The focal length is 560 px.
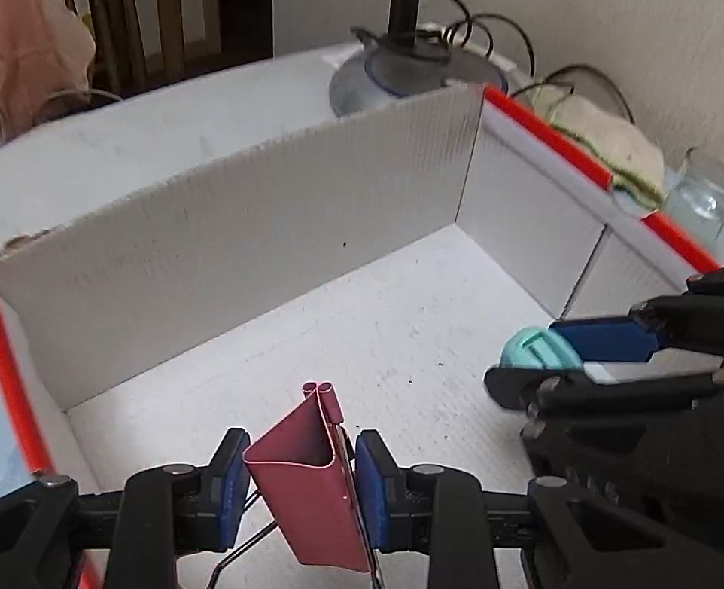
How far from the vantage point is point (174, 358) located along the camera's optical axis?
0.30 meters

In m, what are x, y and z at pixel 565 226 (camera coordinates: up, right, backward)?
(0.037, 0.111, -0.292)

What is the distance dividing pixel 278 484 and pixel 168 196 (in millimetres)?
146

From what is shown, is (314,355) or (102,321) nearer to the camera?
(102,321)

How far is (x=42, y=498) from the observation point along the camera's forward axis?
8.0cm

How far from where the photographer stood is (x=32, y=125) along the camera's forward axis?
0.87m

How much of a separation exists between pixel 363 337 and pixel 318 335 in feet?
0.08

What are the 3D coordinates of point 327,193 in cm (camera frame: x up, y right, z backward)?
(5.3, -1.8, -29.0)

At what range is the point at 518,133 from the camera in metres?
0.30

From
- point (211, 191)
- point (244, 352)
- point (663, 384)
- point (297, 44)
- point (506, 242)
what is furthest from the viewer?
point (297, 44)

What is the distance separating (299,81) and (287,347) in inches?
12.02

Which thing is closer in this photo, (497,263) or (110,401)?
(110,401)

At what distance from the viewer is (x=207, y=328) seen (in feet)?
0.98

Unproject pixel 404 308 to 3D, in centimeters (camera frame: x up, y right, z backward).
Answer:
(-0.8, 2.5, -33.6)

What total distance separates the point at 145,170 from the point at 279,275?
0.18 metres

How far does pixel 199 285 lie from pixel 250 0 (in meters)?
2.72

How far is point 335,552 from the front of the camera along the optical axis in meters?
0.14

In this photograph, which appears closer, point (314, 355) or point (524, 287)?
point (314, 355)

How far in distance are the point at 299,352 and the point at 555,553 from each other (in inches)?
9.55

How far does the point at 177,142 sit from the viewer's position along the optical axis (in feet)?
1.42

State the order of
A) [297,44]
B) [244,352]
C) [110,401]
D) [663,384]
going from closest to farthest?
[663,384], [110,401], [244,352], [297,44]

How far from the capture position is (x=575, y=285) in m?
0.30

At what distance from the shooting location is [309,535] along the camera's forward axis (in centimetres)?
14.3
